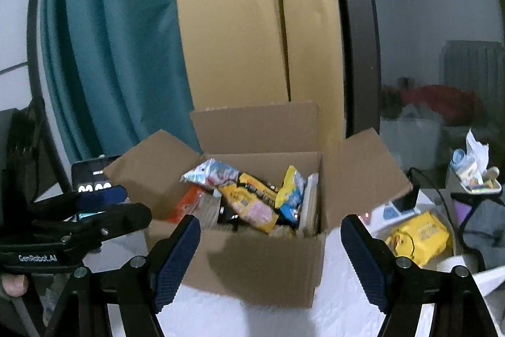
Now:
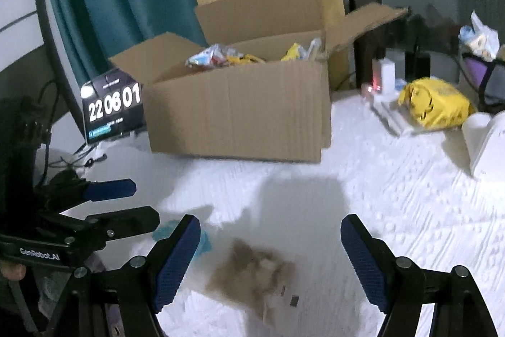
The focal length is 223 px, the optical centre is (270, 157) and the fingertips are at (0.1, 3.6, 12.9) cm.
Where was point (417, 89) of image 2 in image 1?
[402, 237]
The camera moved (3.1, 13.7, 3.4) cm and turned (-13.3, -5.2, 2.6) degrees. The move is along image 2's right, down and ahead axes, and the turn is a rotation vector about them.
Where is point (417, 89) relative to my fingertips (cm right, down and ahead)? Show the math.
In image 1: (402, 237)
Lens distortion: too large to triangulate
Depth by eye ~ 24.2 cm
Right of the camera ~ 19.8 cm
Down from the camera ~ -9.1 cm
From the fingertips = (right, down, depth) - fingertips = (19.8, -9.1, 24.2) - (0.1, 3.6, 12.9) = (19.7, -12.7, 11.3) cm
Would the fingertips close on that exact spot? no
